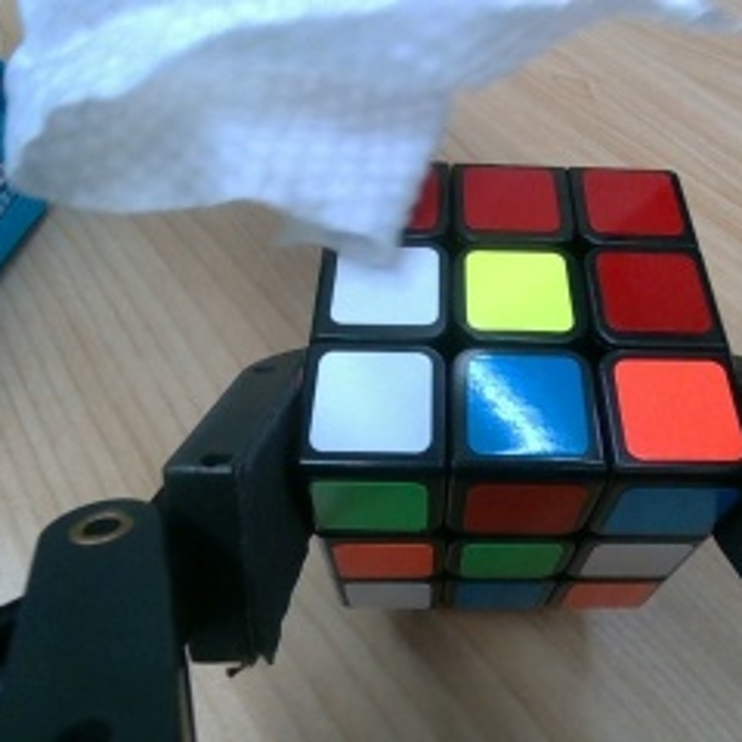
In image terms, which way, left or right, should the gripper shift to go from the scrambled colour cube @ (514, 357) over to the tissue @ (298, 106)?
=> Left.
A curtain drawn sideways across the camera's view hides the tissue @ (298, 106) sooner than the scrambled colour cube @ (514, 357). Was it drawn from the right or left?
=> Left.
